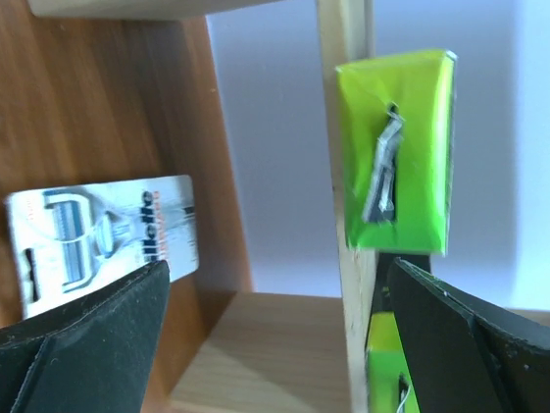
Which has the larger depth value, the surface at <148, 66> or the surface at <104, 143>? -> the surface at <148, 66>
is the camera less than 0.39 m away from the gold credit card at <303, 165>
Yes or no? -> I can't spot any gold credit card.
